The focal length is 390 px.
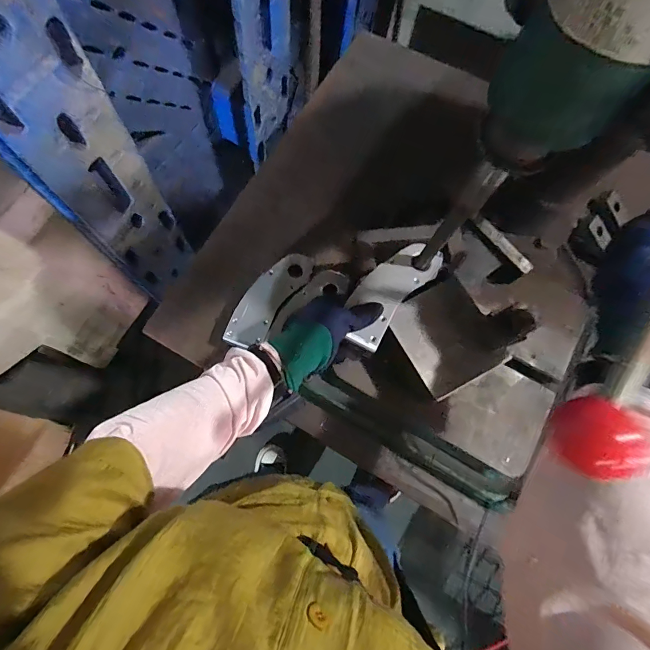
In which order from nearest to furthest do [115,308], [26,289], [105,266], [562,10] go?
[562,10] < [26,289] < [105,266] < [115,308]

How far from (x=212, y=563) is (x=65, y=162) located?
0.537m

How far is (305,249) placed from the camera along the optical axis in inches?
26.49

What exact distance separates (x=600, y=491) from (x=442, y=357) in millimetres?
221

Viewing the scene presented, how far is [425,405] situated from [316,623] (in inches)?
14.93

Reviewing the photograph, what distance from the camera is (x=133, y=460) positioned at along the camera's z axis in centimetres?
31.8

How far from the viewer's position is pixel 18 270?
2.370 ft

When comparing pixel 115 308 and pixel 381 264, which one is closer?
pixel 381 264

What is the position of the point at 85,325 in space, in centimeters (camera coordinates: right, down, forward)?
(-66.2, -0.1, 101.8)

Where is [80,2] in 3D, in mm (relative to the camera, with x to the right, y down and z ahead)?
(-337, -443, 492)

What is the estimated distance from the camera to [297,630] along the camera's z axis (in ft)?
0.716

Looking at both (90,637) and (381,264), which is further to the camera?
(381,264)

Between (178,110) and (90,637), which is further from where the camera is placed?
(178,110)

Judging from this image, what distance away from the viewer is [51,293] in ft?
2.678

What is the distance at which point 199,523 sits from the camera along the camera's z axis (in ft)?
0.834

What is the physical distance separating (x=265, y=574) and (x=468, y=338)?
349 millimetres

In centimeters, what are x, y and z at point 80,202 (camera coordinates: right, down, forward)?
(-37.6, -18.9, 56.1)

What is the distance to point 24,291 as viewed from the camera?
759 mm

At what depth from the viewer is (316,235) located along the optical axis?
26.76 inches

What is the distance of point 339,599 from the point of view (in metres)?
0.246

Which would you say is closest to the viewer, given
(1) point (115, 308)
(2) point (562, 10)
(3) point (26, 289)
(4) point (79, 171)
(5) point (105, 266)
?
(2) point (562, 10)

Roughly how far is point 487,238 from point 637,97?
0.373 metres

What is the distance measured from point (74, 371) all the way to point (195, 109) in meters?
0.931
